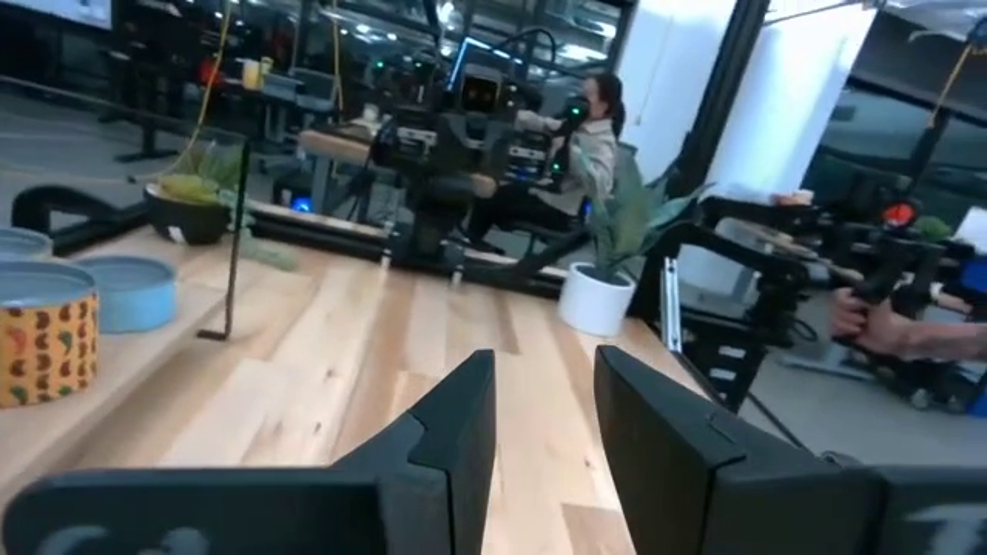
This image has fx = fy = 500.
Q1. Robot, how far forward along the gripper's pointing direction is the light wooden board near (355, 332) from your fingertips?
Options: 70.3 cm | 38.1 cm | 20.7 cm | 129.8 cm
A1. 38.1 cm

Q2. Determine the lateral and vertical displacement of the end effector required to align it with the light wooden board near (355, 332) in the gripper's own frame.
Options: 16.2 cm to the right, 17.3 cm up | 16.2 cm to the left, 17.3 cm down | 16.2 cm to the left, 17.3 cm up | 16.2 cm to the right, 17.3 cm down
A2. 16.2 cm to the left, 17.3 cm down

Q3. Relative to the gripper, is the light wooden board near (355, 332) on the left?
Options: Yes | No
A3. Yes

